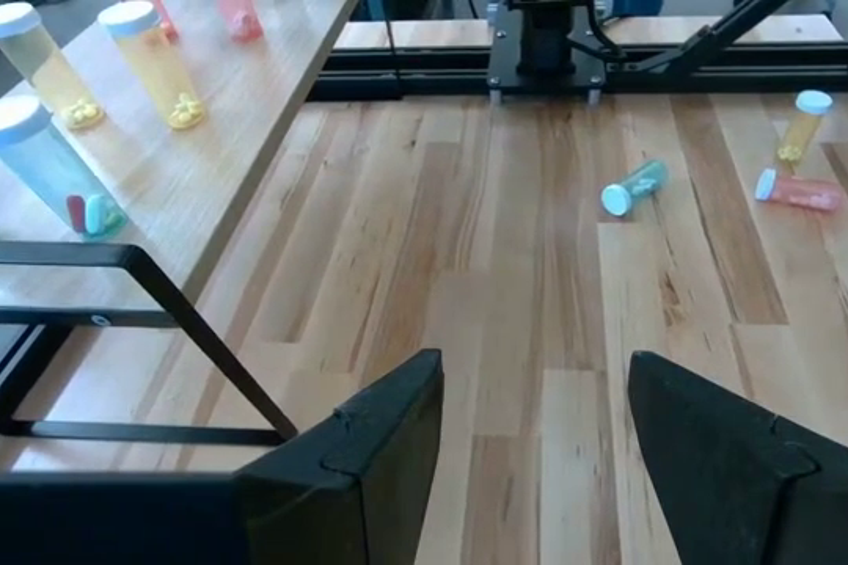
Does the yellow bottle at pixel x=162, y=63 show up to the right of the hand in the frame? (yes/no) no
Based on the image, should the gripper go right or left to line up with the black frame rail at pixel x=22, y=253? left
For the gripper to back away from the yellow bottle at pixel x=162, y=63, is the correct image-space direction up or down? down
Does moving the gripper forward 14 inches result in the fingertips stopping short of the yellow bottle at pixel x=162, y=63? (yes/no) no
In the photo, compared with the yellow bottle at pixel x=162, y=63, is the black frame rail at pixel x=22, y=253 down or up? down
